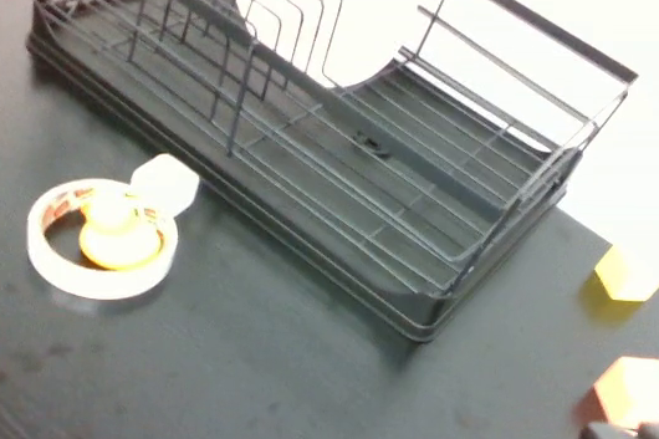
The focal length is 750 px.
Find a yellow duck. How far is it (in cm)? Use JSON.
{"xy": [117, 240], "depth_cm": 50.3}
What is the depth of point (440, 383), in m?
0.533
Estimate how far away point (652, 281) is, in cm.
66.7
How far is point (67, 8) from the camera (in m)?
0.658
